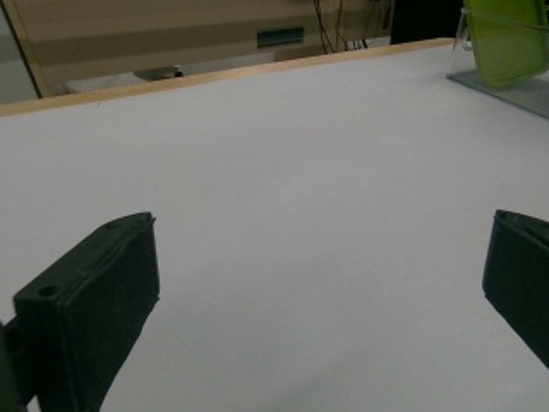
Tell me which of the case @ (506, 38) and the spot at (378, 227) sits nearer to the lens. The spot at (378, 227)
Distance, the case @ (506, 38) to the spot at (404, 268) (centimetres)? 30.0 centimetres
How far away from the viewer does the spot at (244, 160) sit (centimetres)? 28.5 centimetres
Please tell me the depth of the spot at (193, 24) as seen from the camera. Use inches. 53.5 inches
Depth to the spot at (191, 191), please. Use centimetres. 25.4 centimetres
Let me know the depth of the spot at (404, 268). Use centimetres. 19.6 centimetres
